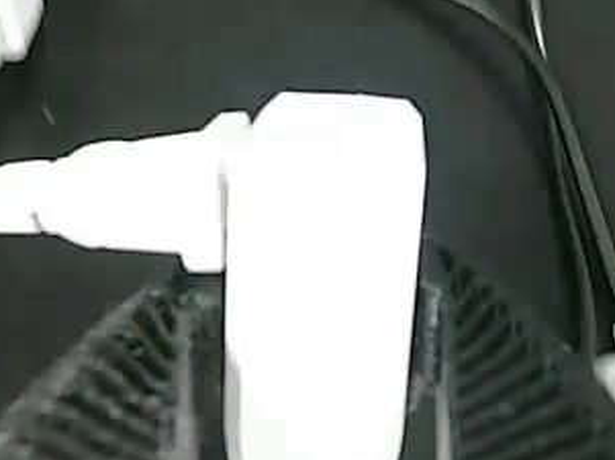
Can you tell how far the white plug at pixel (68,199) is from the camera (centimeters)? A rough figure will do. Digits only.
14
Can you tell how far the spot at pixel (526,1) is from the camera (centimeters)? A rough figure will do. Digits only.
24
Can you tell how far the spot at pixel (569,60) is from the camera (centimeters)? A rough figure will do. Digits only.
25
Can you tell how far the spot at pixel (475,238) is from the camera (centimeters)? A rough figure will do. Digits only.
25
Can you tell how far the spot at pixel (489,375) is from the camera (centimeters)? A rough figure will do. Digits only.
10
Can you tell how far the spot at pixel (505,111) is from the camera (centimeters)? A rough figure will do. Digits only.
25
